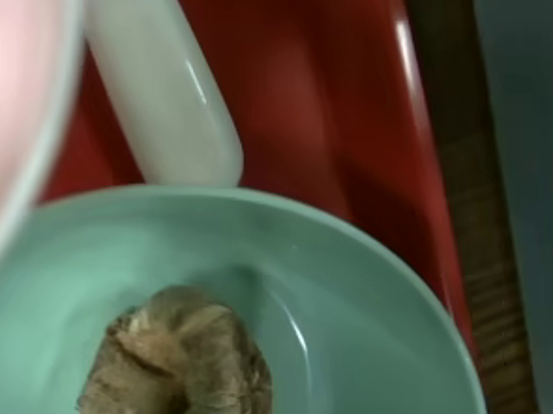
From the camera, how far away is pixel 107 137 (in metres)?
0.125

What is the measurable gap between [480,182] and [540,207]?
0.61 inches

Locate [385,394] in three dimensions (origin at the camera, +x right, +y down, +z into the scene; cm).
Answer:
(2.3, 3.9, 12.8)

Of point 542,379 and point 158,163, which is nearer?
point 158,163

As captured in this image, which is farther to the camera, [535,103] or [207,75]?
[535,103]

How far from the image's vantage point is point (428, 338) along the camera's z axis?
0.372 ft

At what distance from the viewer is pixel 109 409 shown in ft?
0.377

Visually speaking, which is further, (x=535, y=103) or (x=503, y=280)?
(x=503, y=280)

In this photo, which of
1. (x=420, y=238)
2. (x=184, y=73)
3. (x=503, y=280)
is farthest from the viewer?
(x=503, y=280)

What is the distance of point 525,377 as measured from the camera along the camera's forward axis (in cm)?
17.7

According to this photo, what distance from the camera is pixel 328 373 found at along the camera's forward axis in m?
0.141

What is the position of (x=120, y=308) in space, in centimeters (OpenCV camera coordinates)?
(-3.4, 2.2, 12.8)

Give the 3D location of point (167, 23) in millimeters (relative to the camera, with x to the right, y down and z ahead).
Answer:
(-21, -35, 118)

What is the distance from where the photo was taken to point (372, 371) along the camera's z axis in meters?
0.130

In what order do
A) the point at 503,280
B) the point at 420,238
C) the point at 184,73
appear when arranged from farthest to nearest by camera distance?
1. the point at 503,280
2. the point at 420,238
3. the point at 184,73

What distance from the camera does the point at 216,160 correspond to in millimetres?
126

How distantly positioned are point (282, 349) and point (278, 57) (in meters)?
0.066

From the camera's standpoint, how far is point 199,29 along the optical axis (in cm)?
12.9

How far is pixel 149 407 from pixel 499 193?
0.344 feet

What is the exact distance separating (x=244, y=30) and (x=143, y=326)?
0.215 ft

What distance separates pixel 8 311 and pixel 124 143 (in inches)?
1.70

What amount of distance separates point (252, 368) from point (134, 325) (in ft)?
0.082

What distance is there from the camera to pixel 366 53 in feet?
0.434
